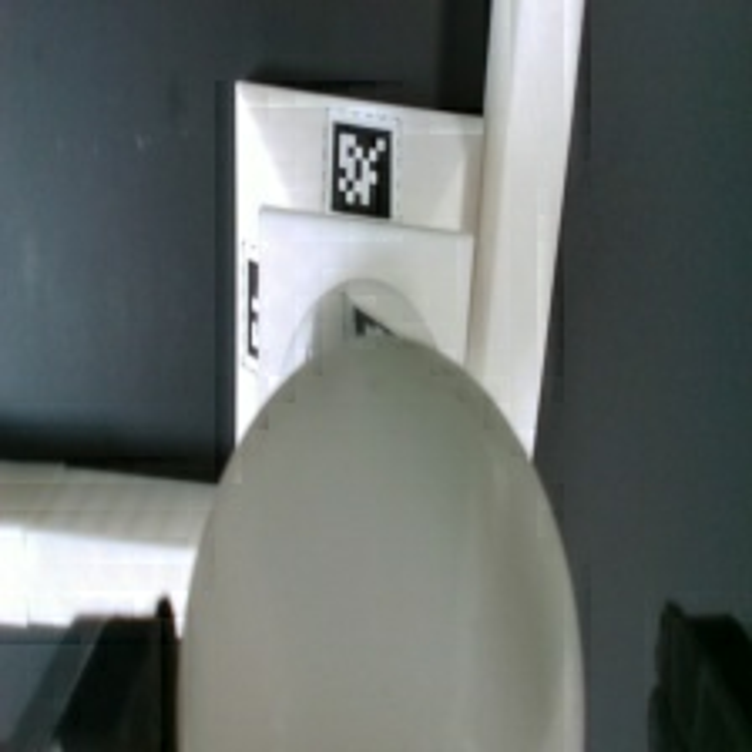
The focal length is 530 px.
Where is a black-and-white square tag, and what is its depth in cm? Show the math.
Pixel: (360, 156)
Endpoints: (334, 169), (391, 169)
Size in pixels = 391 − 334 = 57 px
True size ≈ 1.9 cm
Depth = focal length × true size / size in pixels = 530 × 1.9 / 57 = 17.7 cm
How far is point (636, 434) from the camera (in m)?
0.220
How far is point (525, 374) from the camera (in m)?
0.180
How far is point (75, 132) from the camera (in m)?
0.183
